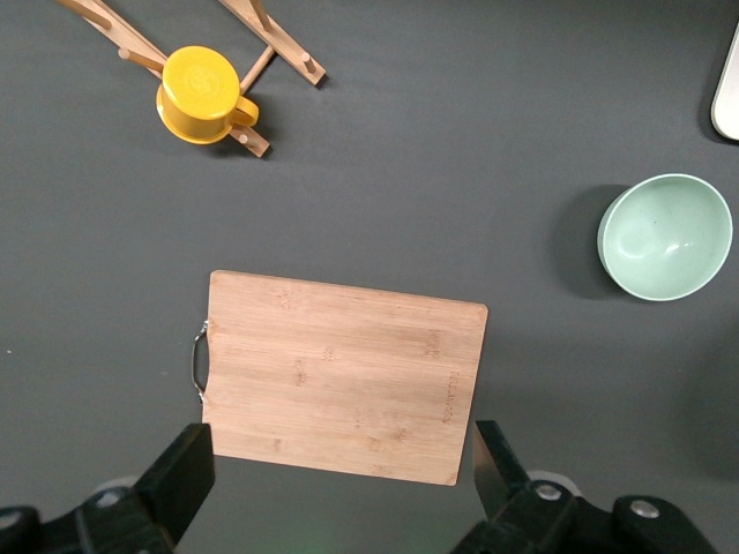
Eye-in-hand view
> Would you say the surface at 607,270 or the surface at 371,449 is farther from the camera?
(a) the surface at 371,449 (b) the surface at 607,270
a
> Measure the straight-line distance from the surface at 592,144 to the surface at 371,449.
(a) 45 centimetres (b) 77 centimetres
a
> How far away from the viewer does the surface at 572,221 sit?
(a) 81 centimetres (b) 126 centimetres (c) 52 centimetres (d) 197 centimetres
c
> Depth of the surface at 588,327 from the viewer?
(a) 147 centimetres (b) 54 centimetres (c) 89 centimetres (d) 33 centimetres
b
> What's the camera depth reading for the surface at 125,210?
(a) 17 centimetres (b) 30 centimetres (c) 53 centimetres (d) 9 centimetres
c
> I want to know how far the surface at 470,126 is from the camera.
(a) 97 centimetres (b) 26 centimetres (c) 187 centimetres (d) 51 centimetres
d
